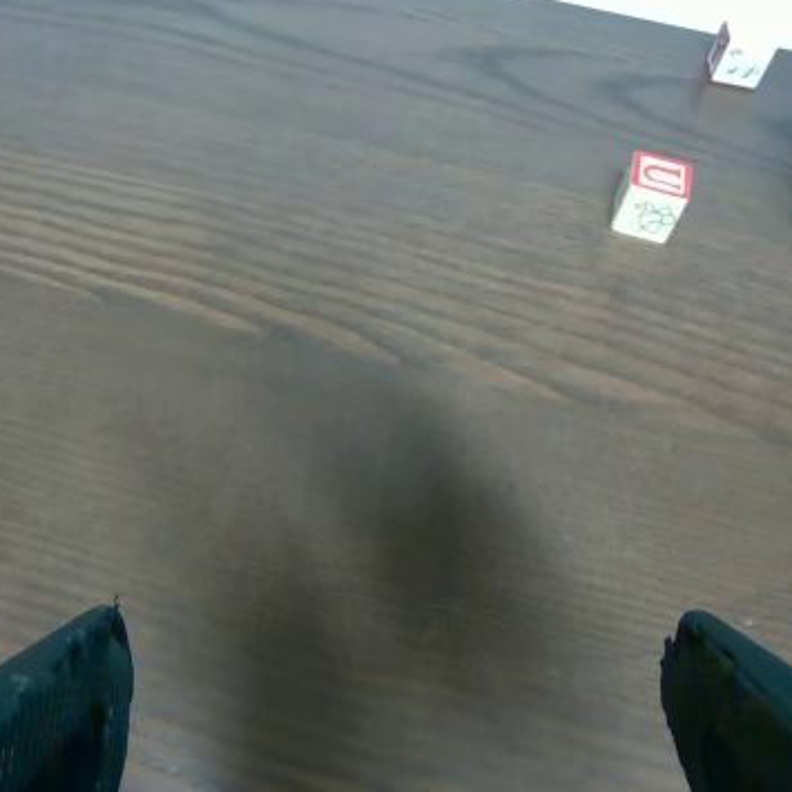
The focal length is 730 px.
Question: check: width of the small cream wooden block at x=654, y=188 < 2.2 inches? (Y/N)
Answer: Y

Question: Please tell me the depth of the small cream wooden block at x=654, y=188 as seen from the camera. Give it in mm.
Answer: 355 millimeters

